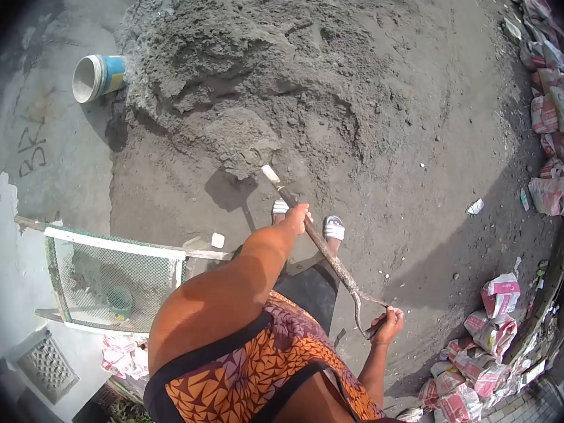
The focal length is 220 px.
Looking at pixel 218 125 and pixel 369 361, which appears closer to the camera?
pixel 369 361

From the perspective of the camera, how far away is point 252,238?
1.380 feet

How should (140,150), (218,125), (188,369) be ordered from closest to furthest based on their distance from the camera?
1. (188,369)
2. (218,125)
3. (140,150)

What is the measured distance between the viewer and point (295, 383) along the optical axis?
0.490 feet

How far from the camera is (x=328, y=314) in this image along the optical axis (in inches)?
24.18

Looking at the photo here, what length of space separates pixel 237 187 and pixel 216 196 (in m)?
0.175

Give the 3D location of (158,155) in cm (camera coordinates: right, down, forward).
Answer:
(-91.7, -41.6, 138.2)

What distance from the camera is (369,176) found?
46.29 inches

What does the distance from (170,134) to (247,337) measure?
1403 millimetres

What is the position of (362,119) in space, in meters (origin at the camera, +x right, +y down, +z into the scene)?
(0.447, -0.520, 1.077)

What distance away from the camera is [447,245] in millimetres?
1171

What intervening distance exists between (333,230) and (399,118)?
0.818 m

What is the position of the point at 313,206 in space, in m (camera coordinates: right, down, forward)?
(0.187, -0.027, 1.269)

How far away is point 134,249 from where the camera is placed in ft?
3.408

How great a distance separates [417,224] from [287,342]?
1.313m

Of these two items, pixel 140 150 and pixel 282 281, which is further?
pixel 140 150

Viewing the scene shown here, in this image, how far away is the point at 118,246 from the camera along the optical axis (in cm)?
99.7

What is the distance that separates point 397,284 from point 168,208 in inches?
68.26

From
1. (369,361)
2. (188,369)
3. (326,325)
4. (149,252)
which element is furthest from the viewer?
(149,252)

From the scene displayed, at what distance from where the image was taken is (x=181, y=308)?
0.156m

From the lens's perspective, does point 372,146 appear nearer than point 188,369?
No

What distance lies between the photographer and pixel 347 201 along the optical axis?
1234 mm

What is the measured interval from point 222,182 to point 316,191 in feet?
1.982
